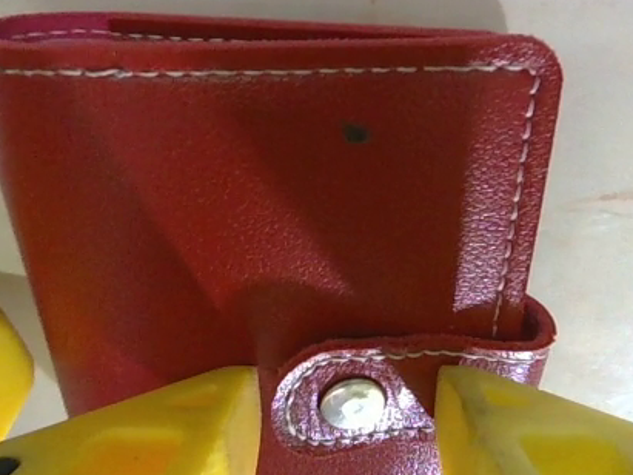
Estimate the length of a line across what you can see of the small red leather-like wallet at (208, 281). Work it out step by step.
True size ≈ 6.9 cm
Edges: (30, 277), (524, 290)
Size in pixels = √((524 − 30)² + (290 − 277)²) = 494 px
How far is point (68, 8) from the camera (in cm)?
8.8
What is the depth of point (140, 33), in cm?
8.4
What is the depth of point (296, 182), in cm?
7.4
